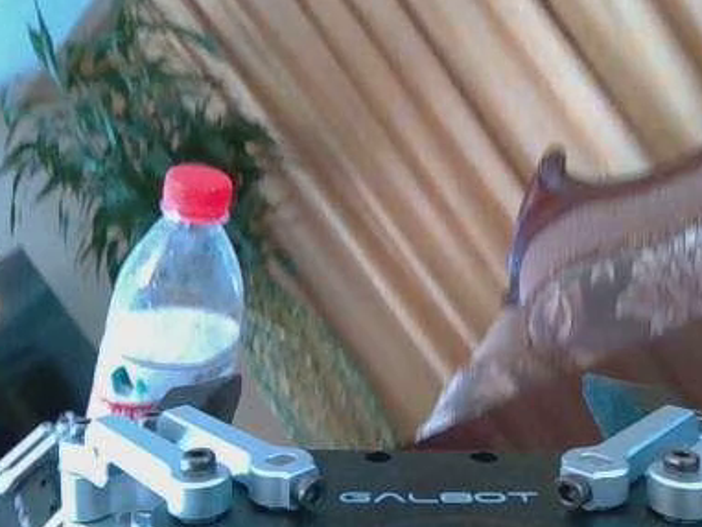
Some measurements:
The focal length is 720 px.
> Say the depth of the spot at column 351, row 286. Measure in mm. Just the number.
2931
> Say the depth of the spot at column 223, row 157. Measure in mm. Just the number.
2123
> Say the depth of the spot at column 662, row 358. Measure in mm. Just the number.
567
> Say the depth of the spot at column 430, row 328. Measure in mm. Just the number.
2810
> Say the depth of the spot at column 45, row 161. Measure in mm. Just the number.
2205
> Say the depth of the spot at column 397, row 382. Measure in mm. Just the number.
3005
